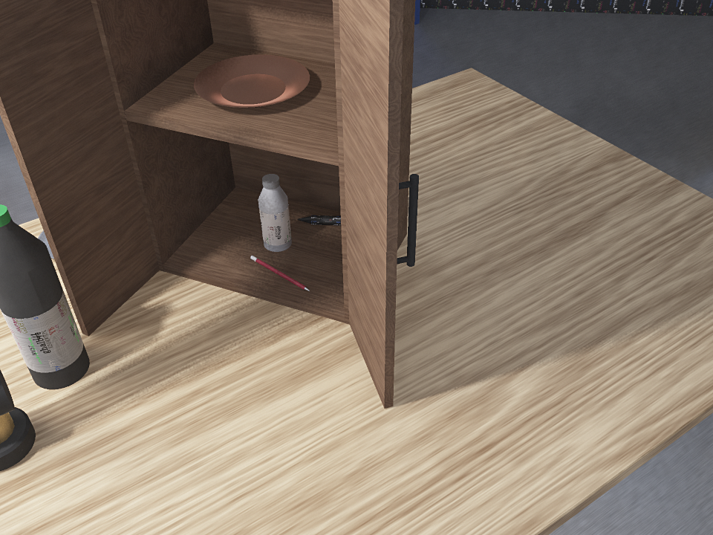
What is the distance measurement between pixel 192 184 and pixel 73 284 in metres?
0.313

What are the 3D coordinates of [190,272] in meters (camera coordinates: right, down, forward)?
(-0.299, 0.009, 1.313)

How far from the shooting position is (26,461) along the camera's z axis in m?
1.033

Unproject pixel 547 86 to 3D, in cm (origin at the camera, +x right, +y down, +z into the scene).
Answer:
(91.9, -86.9, 350.1)

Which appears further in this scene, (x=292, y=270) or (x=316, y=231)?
(x=316, y=231)

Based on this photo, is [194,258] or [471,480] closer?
[471,480]

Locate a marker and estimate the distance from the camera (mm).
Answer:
[322,220], 1400 mm

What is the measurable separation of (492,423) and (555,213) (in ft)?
1.800

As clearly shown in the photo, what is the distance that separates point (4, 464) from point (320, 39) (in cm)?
81.1

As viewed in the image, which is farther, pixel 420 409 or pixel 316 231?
pixel 316 231

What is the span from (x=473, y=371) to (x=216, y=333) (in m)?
0.428

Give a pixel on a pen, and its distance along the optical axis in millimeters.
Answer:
(279, 273), 1298 millimeters

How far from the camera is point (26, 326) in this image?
1.042 meters

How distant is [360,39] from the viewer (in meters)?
0.813

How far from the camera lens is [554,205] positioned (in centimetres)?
147.6

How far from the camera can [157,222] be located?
128.3cm

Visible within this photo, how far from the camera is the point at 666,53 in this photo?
375.7 cm

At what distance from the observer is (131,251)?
1252 mm

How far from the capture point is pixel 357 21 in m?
0.810
